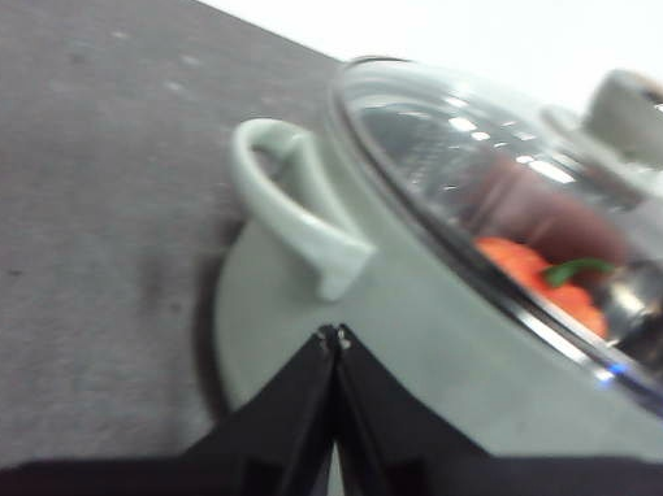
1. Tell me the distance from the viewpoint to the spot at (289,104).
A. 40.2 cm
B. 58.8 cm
B
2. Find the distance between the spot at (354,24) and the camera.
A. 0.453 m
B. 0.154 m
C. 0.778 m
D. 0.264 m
C
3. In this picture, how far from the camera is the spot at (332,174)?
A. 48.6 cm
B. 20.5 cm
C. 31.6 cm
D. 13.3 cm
B
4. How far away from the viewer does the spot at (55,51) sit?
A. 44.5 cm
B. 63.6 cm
A
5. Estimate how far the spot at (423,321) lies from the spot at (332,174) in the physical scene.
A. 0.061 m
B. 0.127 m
A
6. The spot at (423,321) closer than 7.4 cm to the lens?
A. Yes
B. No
B
